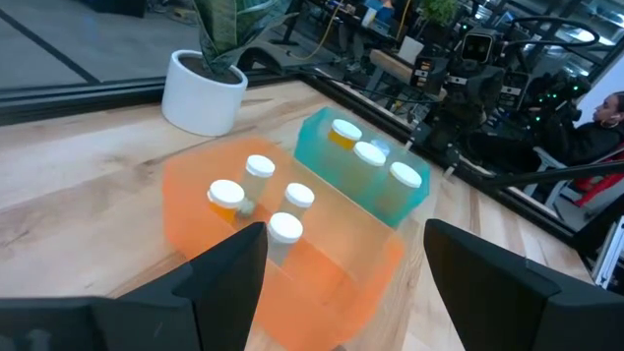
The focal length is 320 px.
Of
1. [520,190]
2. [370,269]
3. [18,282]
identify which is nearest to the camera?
[18,282]

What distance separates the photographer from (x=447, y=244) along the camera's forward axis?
0.292 ft

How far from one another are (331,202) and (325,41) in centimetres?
440.2

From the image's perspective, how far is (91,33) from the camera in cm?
239.8

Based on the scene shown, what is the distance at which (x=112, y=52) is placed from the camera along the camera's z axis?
2.32 meters

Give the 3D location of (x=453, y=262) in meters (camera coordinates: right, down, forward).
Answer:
(0.039, 0.024, 0.086)

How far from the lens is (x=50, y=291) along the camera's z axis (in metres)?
0.20

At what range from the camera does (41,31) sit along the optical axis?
2.12m

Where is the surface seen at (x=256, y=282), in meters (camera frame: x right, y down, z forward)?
(-0.016, 0.031, 0.092)

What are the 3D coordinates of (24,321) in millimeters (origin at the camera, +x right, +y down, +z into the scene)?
(-33, 17, 36)

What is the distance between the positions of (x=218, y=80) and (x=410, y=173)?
27.8cm

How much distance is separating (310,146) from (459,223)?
291 millimetres

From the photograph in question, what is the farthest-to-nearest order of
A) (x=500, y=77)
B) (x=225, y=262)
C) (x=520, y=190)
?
(x=520, y=190) > (x=500, y=77) > (x=225, y=262)

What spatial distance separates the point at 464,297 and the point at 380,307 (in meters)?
0.25

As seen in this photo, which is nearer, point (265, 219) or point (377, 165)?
point (265, 219)

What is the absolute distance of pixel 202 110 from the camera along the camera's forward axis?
39.5cm

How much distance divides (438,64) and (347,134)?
234mm

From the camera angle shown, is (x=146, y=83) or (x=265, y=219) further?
(x=146, y=83)

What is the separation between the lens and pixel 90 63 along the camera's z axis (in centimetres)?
206.8

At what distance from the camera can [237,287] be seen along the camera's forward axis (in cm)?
7.9

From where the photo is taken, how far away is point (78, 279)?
0.704ft

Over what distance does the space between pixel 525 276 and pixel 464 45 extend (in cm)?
56.9

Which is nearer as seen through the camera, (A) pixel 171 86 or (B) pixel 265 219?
(B) pixel 265 219
